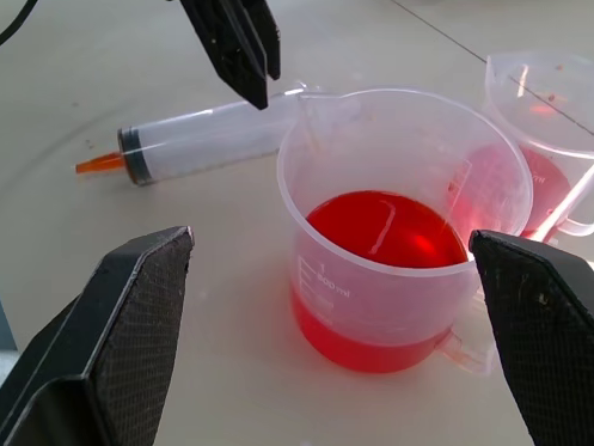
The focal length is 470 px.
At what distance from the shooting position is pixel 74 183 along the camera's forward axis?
313 millimetres

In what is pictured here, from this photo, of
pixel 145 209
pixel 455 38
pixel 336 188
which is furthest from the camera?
pixel 455 38

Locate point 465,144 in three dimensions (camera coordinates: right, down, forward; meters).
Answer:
(0.076, -0.035, 0.209)

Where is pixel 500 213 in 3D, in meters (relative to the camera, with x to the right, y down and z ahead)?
(0.088, -0.004, 0.202)

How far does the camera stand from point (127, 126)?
347 millimetres

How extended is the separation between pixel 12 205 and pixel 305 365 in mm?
220

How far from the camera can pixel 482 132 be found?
0.200m

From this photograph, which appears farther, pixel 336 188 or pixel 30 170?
pixel 30 170

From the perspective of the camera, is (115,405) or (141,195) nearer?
(115,405)

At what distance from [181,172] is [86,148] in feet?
0.260

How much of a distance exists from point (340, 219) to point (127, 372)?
0.561ft

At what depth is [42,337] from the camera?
0.061m

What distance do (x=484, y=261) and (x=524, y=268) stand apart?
0.017 metres

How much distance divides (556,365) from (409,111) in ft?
0.523

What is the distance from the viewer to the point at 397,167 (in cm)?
23.0

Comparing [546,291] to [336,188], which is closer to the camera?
[546,291]

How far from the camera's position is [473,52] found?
1.367 feet

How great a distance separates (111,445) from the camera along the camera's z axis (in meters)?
0.060

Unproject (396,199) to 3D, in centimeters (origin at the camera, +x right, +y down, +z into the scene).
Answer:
(5.1, -1.2, 23.8)

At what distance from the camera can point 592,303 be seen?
65 mm

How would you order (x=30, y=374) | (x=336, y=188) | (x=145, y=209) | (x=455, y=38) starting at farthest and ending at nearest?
1. (x=455, y=38)
2. (x=145, y=209)
3. (x=336, y=188)
4. (x=30, y=374)

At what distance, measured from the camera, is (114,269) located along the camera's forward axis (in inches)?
2.86

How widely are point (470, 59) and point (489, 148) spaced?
0.813 feet
